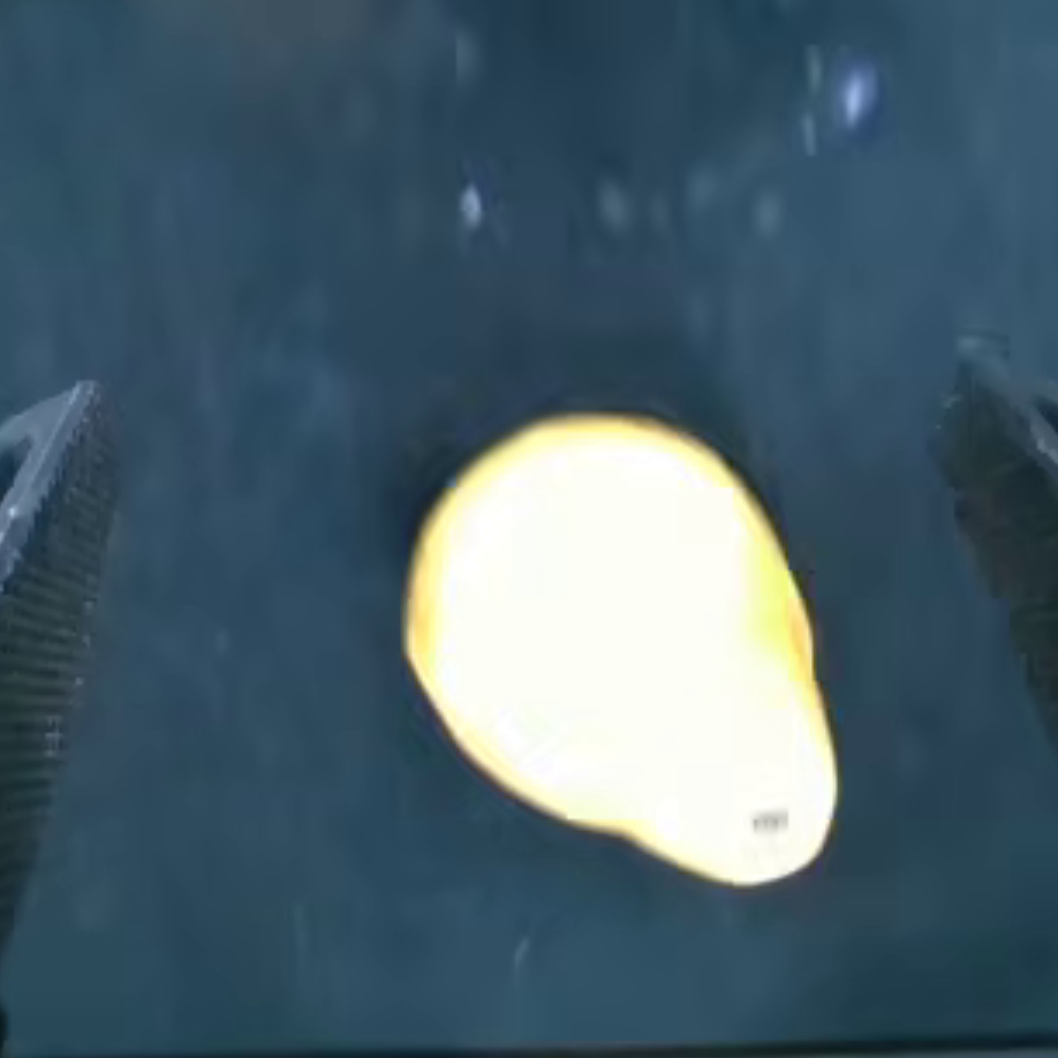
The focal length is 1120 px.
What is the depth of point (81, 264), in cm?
21.1
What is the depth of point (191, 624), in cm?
22.3
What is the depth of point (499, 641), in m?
0.18
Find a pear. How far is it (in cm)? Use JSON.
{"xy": [627, 648], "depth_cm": 16.4}
